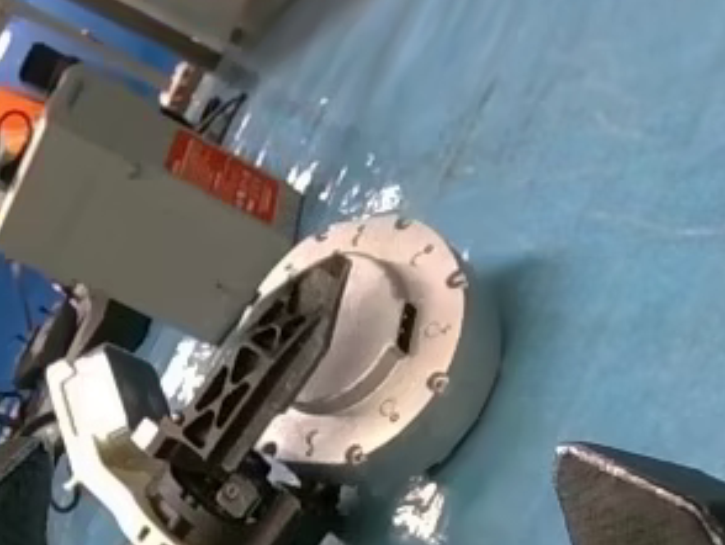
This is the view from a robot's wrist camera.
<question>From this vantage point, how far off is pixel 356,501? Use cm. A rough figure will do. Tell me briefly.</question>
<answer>The depth is 35cm.</answer>
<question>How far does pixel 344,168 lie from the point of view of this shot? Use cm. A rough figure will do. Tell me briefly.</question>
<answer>Close to 57cm.</answer>
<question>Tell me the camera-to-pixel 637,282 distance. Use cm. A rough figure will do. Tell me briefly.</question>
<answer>28cm or so.</answer>
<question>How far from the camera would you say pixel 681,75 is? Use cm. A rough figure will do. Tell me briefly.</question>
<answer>31cm.</answer>
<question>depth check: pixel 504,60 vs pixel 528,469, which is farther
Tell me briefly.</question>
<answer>I'd go with pixel 504,60.</answer>
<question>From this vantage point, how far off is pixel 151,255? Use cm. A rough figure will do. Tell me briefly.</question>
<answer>Maybe 61cm.</answer>
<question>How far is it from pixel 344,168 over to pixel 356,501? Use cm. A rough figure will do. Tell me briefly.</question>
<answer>About 26cm.</answer>
